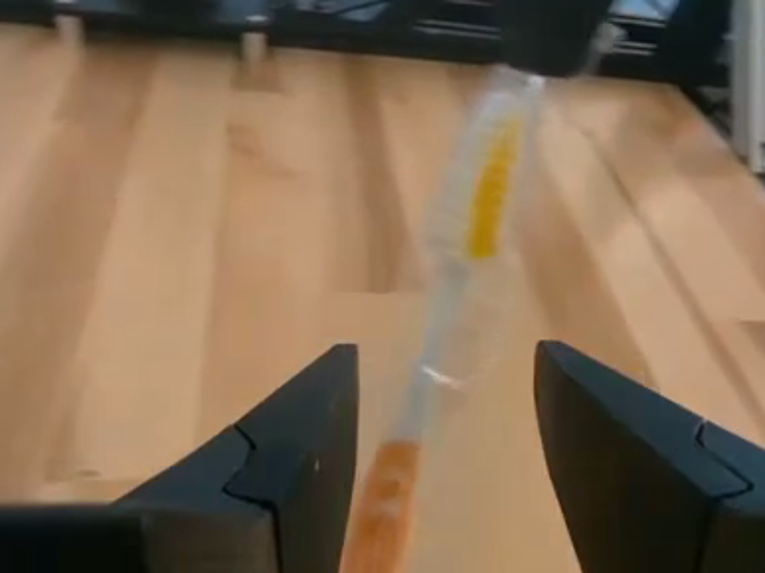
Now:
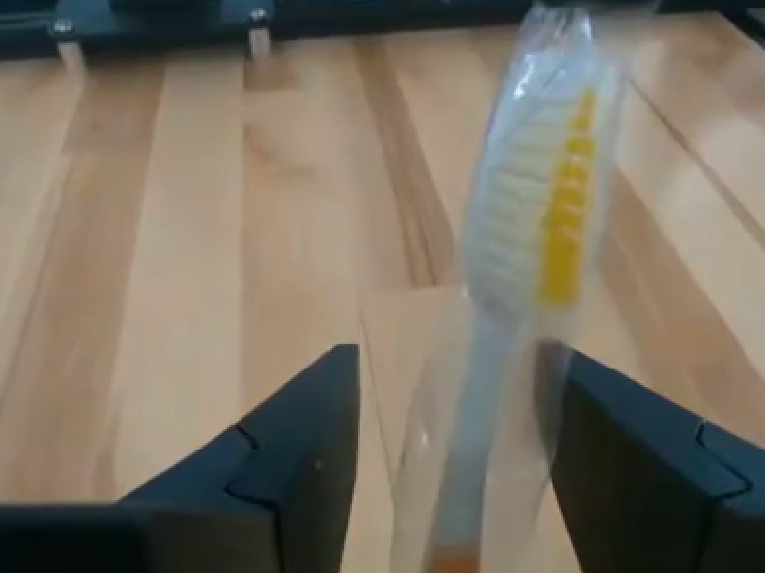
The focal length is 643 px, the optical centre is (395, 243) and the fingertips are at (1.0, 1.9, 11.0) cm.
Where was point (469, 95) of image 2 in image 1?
[442, 126]
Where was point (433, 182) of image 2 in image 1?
[401, 200]
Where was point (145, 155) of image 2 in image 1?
[132, 134]
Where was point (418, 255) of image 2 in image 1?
[379, 264]
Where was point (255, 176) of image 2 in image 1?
[237, 172]
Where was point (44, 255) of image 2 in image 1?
[25, 217]
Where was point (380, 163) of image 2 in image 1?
[356, 175]
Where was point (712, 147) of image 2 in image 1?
[652, 204]
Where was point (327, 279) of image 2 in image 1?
[295, 276]
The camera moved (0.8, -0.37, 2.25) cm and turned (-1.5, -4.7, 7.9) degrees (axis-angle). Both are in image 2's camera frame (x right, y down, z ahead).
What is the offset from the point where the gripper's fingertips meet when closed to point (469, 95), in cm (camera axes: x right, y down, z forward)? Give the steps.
Match in image 1: (442, 126)
Lens distortion: small
Without the rotation = (442, 126) rotated by (1.5, 4.7, -7.9) degrees = (478, 98)
Disparity in x = 478 - 469 = 9 px, too small to triangulate
Depth ≈ 35.3 cm
Right of the camera = (x - centre x) × depth / focal length = (469 - 395) × 35.3 / 643 = 4.1 cm
Down from the camera = (y - centre y) × depth / focal length = (95 - 243) × 35.3 / 643 = -8.1 cm
Offset = (right, down, depth) - fingertips = (4.1, -8.1, 35.3) - (1.0, 1.9, 11.0) = (3.1, -10.0, 24.3) cm
Would the fingertips close on that exact spot? no
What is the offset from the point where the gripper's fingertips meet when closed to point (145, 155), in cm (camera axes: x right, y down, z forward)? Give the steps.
Match in image 1: (132, 134)
Lens distortion: small
Without the rotation = (132, 134) rotated by (1.5, 4.7, -7.9) degrees = (178, 153)
Disparity in x = 178 - 145 = 33 px
Pixels from centre = 178 - 395 = -217 px
Depth = (focal length × move right - pixels from centre × move ahead) / disparity = (643 × 0.8 - (-217) × 2.25) / 33 = (514.4 - (-488.25)) / 33 = 1002.65 / 33 = 30.4 cm
Right of the camera = (x - centre x) × depth / focal length = (145 - 395) × 30.4 / 643 = -11.8 cm
Down from the camera = (y - centre y) × depth / focal length = (155 - 243) × 30.4 / 643 = -4.2 cm
Offset = (right, down, depth) - fingertips = (-11.8, -4.2, 30.4) - (1.0, 1.9, 11.0) = (-12.8, -6.1, 19.4) cm
Would the fingertips close on that exact spot? no
